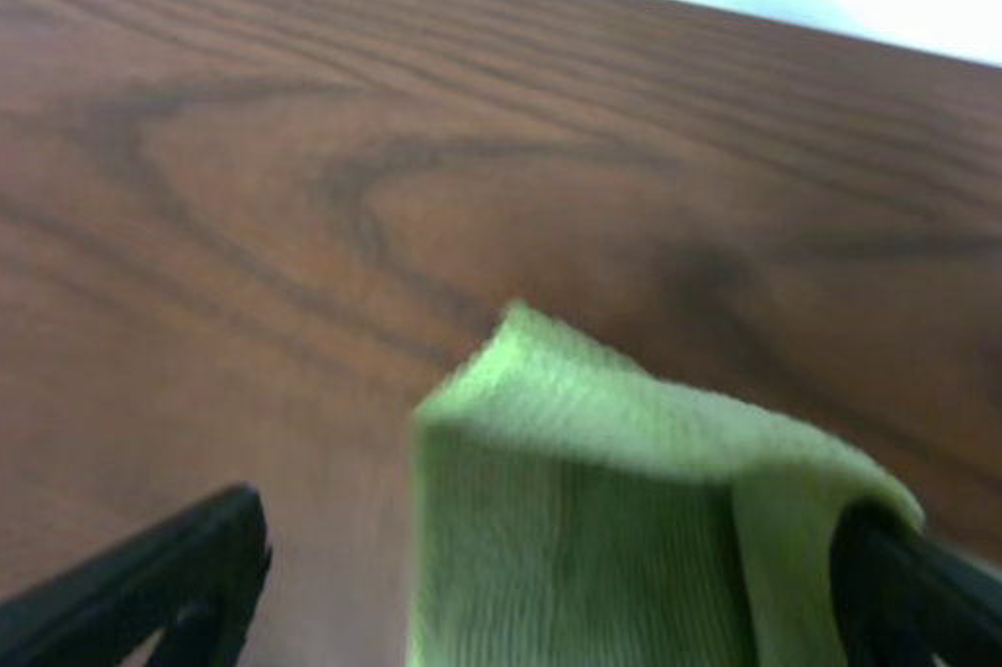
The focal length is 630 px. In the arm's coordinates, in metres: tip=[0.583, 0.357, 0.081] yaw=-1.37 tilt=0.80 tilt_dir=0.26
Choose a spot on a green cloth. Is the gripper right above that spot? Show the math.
Green cloth: at (632, 502)
Going straight down, the gripper lands at: (561, 550)
Offset right in the image: about 0.019 m
Offset up in the image: about 0.012 m
Image right, in the arm's axes = (cos(yaw), sin(yaw)) = (cos(-1.37), sin(-1.37)) = (0.199, -0.980)
Image up, in the arm's axes = (-sin(yaw), cos(yaw)) = (0.980, 0.199)
Move = offset right * image right + offset up * image up = 0.019 * (0.199, -0.980) + 0.012 * (0.980, 0.199) = (0.016, -0.016) m
Target = tip + move = (0.583, 0.357) + (0.016, -0.016) = (0.599, 0.341) m
Length of the move = sqrt(0.016^2 + (-0.016)^2) = 0.023 m
Lined up (within 0.02 m)? 0.023 >= 0.02, so no
